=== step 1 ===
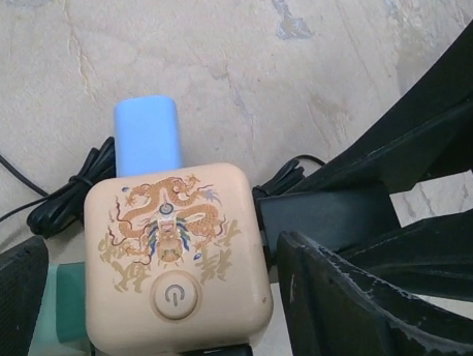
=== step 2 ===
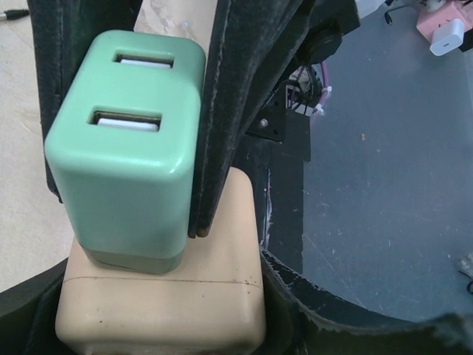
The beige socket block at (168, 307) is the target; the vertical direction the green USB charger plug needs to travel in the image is down.
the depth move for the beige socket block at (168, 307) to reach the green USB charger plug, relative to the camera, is closer
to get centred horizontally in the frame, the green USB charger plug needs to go right.
